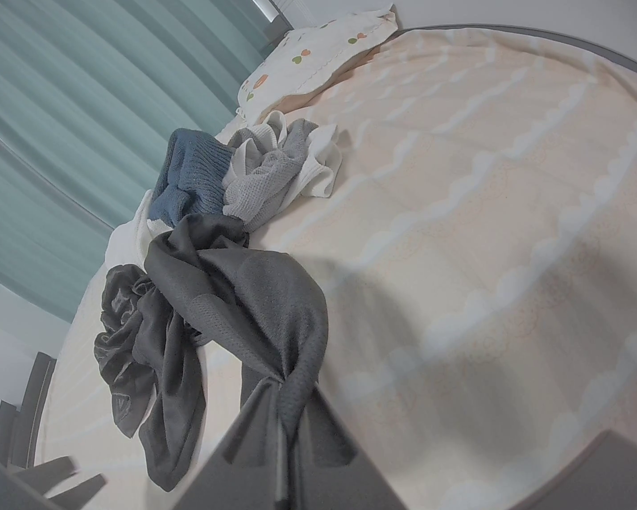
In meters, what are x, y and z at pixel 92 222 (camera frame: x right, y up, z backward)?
(-1.668, 0.254, -1.212)

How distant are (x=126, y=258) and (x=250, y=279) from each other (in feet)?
0.82

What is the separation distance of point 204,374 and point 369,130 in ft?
1.06

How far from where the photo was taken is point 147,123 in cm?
102.3

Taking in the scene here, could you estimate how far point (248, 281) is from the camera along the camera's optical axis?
0.12 metres

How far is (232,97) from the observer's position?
1156 millimetres

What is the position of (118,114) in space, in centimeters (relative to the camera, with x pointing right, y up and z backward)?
(-113.4, 84.4, -90.9)

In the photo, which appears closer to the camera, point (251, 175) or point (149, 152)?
point (251, 175)

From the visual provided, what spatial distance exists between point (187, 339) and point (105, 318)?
158 mm

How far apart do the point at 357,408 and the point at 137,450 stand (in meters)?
0.27

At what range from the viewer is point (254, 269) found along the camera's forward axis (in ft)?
0.42

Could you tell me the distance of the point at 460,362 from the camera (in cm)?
10.4

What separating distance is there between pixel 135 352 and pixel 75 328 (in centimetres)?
117.6

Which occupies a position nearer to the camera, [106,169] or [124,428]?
[124,428]

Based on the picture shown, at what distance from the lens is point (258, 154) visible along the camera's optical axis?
0.28m

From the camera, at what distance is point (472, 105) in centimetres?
19.8

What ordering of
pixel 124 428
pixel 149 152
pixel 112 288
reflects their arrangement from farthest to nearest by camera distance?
pixel 149 152 → pixel 112 288 → pixel 124 428

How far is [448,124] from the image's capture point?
200 mm

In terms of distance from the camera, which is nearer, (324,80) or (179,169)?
(179,169)

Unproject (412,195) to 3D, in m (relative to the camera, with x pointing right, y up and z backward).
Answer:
(0.076, 0.047, -0.179)

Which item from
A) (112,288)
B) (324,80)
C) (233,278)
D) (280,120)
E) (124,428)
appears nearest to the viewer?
(233,278)

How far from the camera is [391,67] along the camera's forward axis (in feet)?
1.15

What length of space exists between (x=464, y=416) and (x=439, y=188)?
0.495 ft
